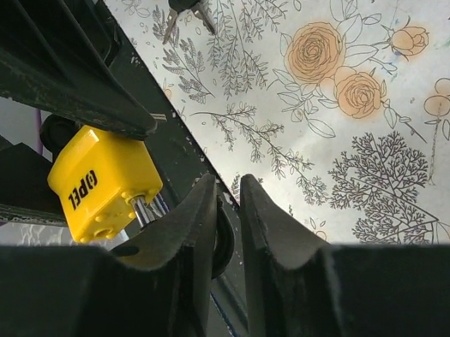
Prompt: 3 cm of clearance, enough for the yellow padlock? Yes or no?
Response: no

